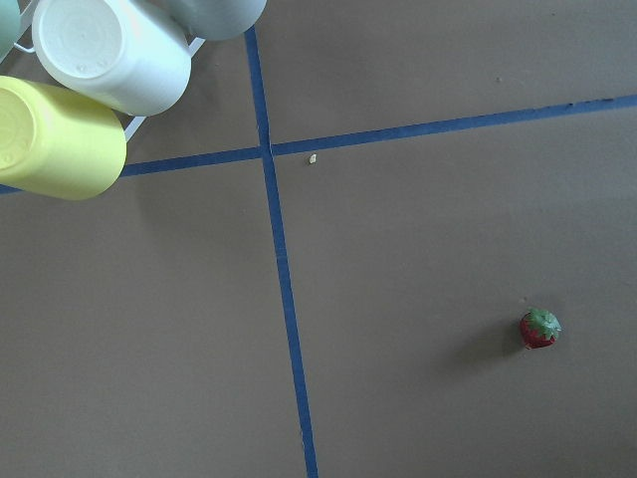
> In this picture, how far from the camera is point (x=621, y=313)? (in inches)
Roughly 16.0 in.
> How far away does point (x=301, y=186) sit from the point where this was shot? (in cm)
Roughly 40.1 cm.
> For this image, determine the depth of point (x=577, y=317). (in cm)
Roughly 40.7 cm.
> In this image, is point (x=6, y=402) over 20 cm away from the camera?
Yes.
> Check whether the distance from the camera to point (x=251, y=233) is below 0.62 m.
Yes.
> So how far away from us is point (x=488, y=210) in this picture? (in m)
Roughly 0.402 m.
